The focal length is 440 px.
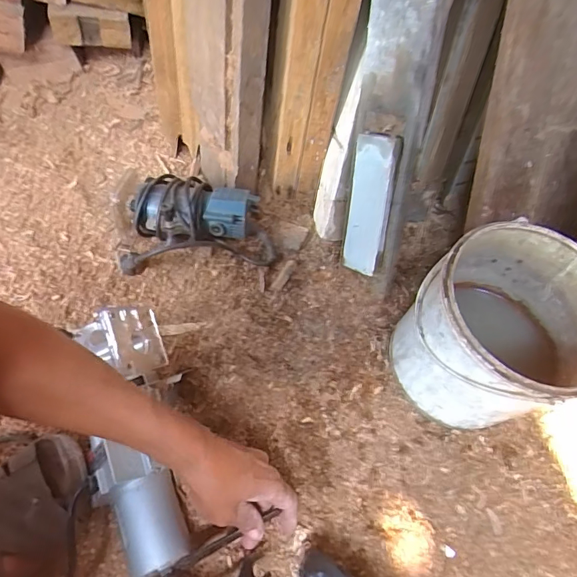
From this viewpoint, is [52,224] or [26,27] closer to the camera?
[52,224]

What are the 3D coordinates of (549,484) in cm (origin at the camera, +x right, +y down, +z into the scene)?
(29.8, 22.4, 49.8)

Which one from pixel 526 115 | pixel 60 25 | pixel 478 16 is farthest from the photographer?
pixel 60 25

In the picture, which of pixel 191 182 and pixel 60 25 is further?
pixel 60 25

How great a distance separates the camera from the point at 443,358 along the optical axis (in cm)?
43.1

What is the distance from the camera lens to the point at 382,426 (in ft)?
1.74

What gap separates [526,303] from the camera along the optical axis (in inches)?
21.00

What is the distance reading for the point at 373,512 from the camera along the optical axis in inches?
19.18

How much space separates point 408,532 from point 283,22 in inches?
24.66

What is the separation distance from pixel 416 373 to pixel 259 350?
0.20 meters

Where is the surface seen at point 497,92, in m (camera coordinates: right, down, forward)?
(0.242, -0.227, 0.505)

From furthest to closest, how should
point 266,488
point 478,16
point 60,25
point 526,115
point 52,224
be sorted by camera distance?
point 60,25
point 52,224
point 478,16
point 526,115
point 266,488

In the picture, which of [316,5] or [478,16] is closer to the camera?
[316,5]

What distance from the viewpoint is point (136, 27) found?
2.768 feet

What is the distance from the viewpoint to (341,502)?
0.49 metres

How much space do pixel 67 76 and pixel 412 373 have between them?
85.9 cm

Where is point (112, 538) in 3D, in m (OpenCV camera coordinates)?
(-0.196, 0.277, 0.484)

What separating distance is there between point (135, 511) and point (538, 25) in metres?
0.67

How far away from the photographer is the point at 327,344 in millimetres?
588

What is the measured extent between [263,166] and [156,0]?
10.68 inches

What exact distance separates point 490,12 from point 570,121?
19.0 cm

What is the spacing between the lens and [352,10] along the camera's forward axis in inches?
19.54

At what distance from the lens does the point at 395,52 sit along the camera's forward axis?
48.2cm
